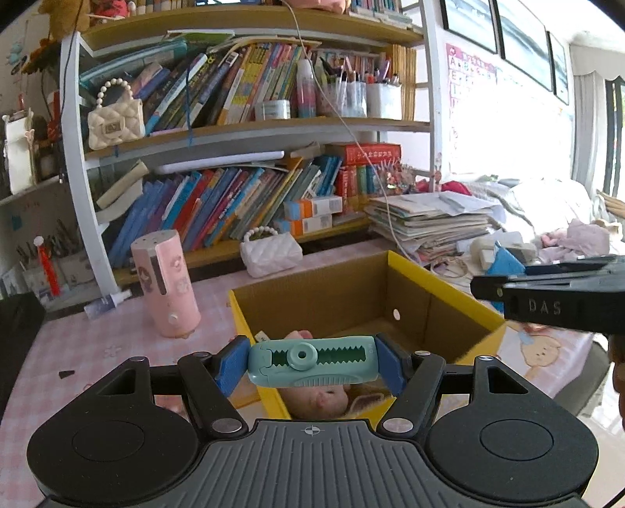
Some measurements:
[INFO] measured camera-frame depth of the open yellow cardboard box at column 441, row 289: 0.335 meters
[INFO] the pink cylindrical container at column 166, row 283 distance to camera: 0.403 meters
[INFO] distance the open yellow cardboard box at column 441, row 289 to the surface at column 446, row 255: 0.372 meters
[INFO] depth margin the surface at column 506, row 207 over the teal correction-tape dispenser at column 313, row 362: 1.008 meters
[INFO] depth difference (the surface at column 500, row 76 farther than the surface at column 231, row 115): 0.601 meters
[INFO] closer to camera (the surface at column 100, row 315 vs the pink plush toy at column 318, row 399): the pink plush toy at column 318, row 399
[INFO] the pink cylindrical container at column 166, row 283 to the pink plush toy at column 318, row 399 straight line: 0.285 meters
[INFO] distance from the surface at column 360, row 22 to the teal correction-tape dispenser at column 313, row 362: 0.815 meters
